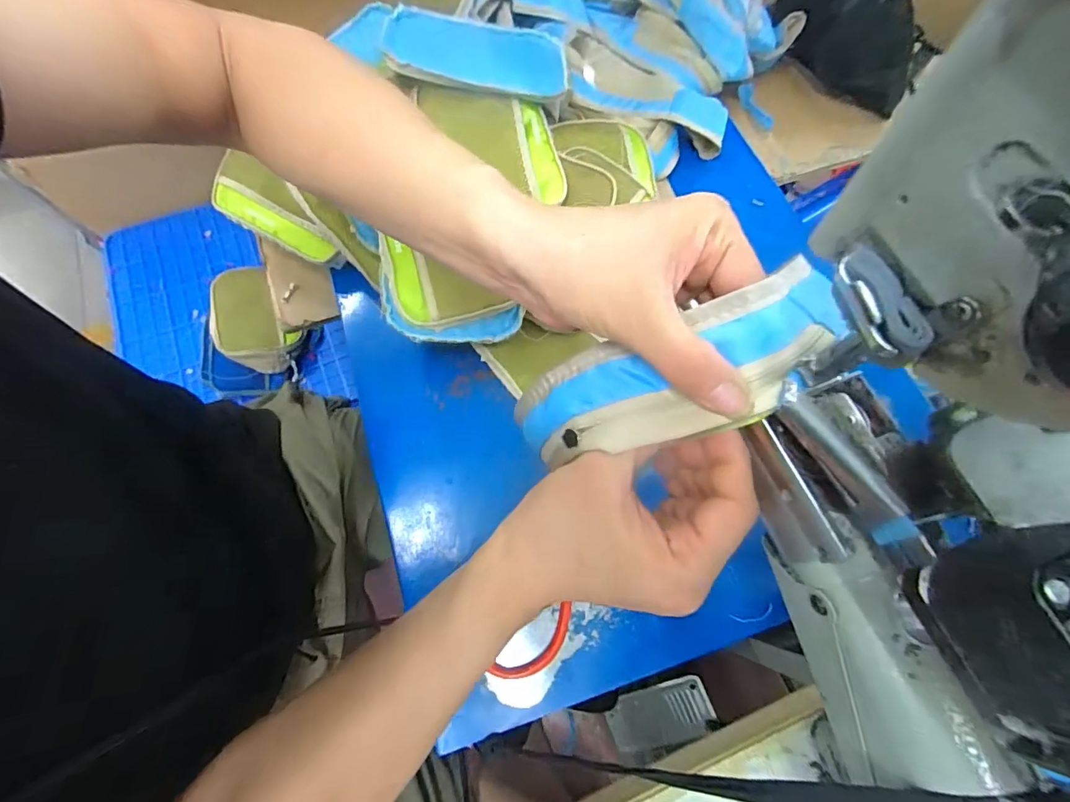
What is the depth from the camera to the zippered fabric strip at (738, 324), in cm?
22.9
